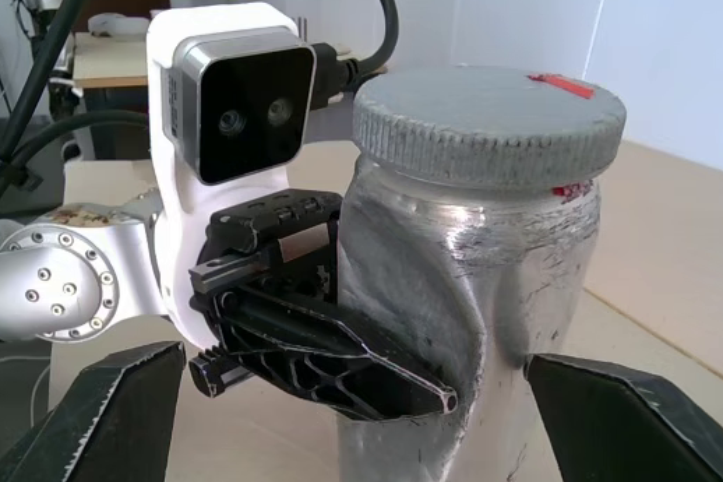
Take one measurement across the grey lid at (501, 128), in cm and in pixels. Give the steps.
Real size: about 4.7 cm
Endpoints: (355, 112), (618, 141)
Apparent size = sqrt((618 - 355)^2 + (141 - 112)^2) = 265 px
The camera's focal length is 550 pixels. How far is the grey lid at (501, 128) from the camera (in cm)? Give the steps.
Distance from the camera = focal length * real size / apparent size = 550 * 4.7 / 265 = 9.8 cm
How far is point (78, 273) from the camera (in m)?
0.22
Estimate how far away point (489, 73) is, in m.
0.12
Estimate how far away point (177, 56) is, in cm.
15.7
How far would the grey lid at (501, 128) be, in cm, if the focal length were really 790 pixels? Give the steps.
Distance from the camera = focal length * real size / apparent size = 790 * 4.7 / 265 = 14.0 cm
